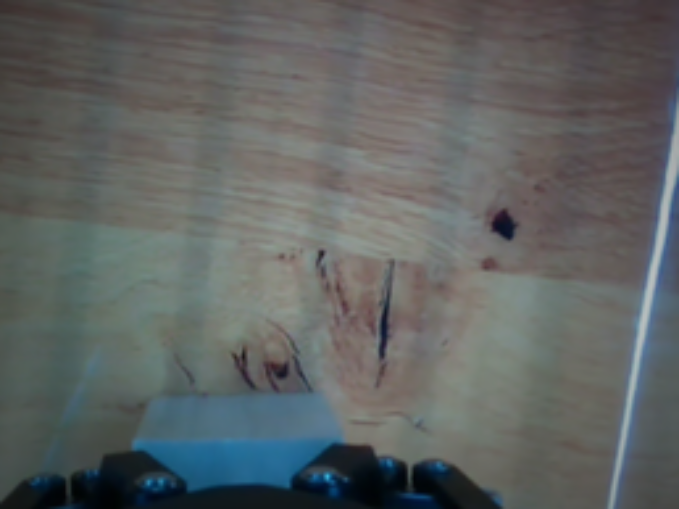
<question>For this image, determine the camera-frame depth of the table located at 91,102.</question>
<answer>30.9 centimetres</answer>
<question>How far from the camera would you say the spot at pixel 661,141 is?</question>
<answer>33.4 centimetres</answer>
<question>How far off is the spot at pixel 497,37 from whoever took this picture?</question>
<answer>32.6 centimetres</answer>
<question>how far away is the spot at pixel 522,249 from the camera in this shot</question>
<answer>33.0 centimetres</answer>
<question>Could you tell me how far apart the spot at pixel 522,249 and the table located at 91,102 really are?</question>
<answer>15.4 centimetres</answer>
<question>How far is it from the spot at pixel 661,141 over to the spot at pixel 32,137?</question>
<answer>21.2 centimetres</answer>
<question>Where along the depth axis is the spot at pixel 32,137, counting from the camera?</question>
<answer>30.7 centimetres</answer>
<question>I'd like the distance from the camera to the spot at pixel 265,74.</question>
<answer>31.7 centimetres</answer>
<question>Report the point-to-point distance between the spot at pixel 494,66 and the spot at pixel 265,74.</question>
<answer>7.8 centimetres</answer>
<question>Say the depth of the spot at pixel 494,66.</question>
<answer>32.6 centimetres</answer>
